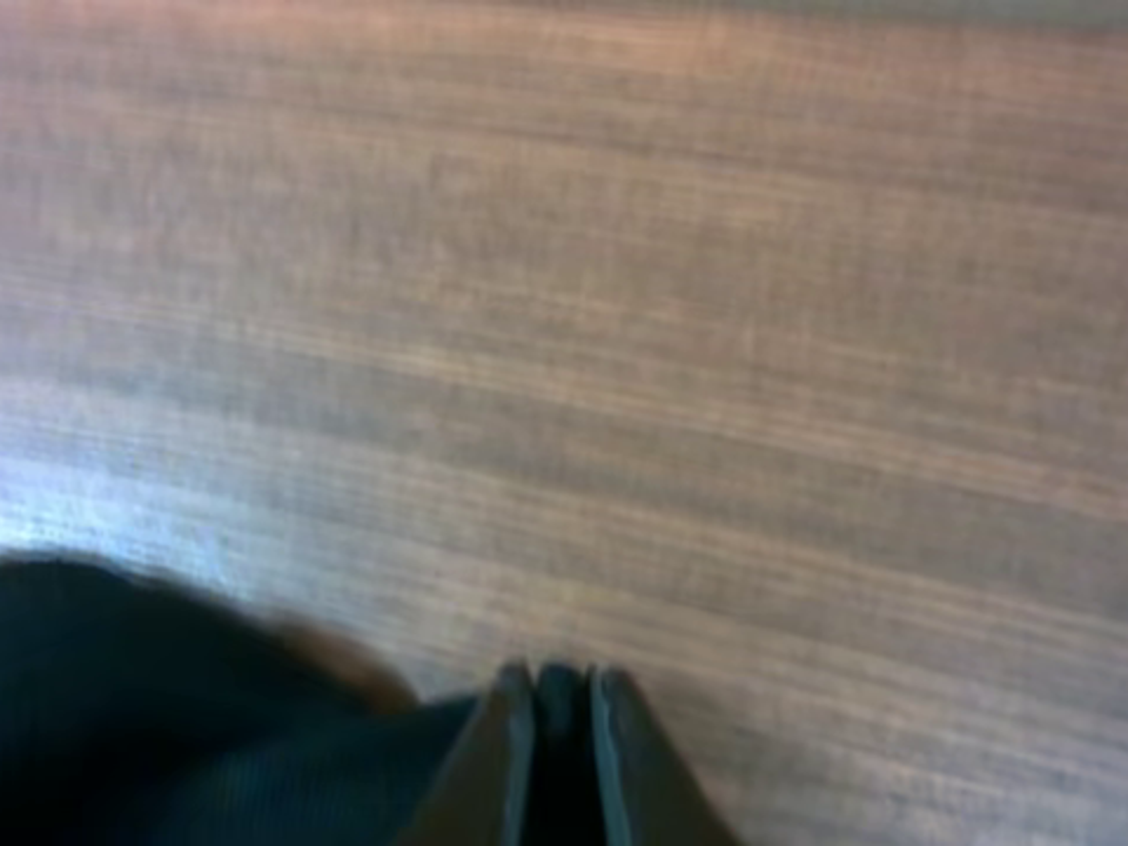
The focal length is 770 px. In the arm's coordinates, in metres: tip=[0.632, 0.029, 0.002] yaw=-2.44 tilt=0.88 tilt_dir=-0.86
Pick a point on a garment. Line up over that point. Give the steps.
Garment: pixel (71, 708)
Where the gripper would land: (576, 706)
Offset right in the image ≈ -0.069 m
Offset up in the image ≈ -0.001 m
Image right, in the arm's axes = (cos(yaw), sin(yaw)) = (cos(-2.44), sin(-2.44)) = (-0.764, -0.645)
Image up, in the arm's axes = (-sin(yaw), cos(yaw)) = (0.645, -0.764)
Move = offset right × image right + offset up × image up = -0.069 × (-0.764, -0.645) + (-0.001) × (0.645, -0.764) = (0.052, 0.045) m
Goal = tip + move = (0.632, 0.029) + (0.052, 0.045) = (0.684, 0.074) m
Length of the move = √(0.052² + 0.045²) = 0.069 m
Lined up before moving (within 0.02 m)? 0.069 ≥ 0.02, so no
